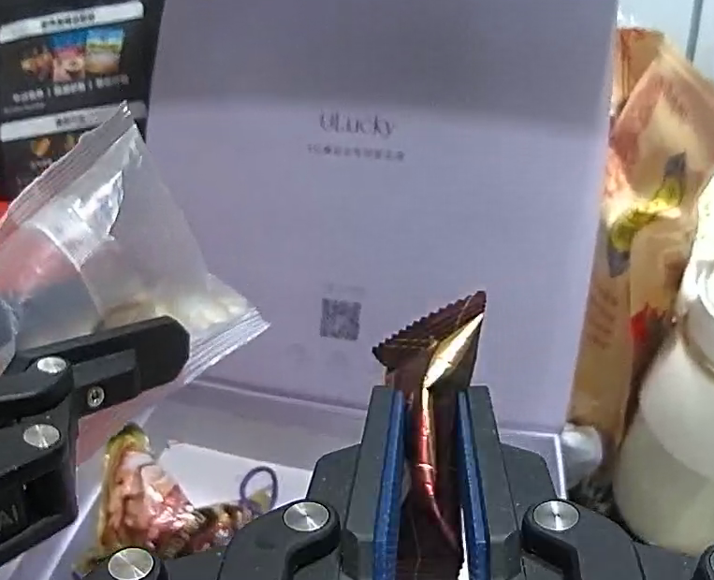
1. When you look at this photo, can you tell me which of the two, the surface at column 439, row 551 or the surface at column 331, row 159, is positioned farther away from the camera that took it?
surface at column 331, row 159
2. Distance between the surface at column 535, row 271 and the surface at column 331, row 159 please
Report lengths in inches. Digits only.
4
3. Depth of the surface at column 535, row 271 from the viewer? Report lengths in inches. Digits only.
10
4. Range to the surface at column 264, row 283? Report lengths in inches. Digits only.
11
